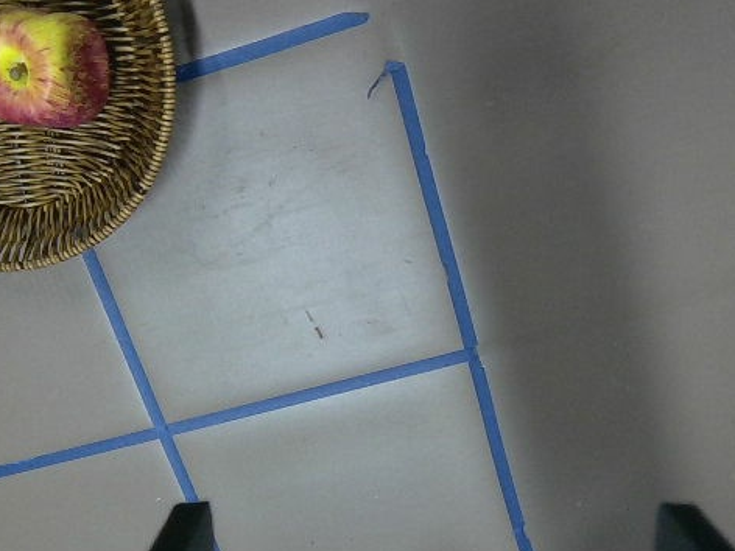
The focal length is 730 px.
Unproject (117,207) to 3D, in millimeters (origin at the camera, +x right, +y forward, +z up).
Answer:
(-158, 460, 43)

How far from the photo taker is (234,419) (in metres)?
0.549

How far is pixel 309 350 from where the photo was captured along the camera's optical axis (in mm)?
527

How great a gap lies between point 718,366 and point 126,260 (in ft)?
1.398

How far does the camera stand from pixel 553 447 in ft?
1.789

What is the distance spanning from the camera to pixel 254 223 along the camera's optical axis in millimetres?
497

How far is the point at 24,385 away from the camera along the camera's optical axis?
0.546 m

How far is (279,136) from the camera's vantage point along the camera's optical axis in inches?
18.77

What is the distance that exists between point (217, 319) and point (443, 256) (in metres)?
0.167

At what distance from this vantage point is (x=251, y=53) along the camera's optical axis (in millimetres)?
460

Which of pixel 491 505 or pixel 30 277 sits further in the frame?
pixel 491 505

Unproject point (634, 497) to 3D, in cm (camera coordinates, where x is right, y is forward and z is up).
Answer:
(20.5, 55.7, -17.1)

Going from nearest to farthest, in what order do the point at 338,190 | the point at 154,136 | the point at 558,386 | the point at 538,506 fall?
the point at 154,136 → the point at 338,190 → the point at 558,386 → the point at 538,506

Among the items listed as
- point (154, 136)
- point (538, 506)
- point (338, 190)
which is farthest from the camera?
point (538, 506)

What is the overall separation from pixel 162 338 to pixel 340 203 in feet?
0.543

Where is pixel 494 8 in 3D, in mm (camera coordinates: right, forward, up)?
(77, 446, 163)

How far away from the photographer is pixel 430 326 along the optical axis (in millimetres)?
517

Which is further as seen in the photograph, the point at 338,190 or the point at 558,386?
the point at 558,386

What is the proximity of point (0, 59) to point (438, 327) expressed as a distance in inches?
12.52

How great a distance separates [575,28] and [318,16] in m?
0.158

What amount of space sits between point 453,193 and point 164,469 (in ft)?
1.013

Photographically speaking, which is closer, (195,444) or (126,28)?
(126,28)

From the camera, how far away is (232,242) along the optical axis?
0.502m
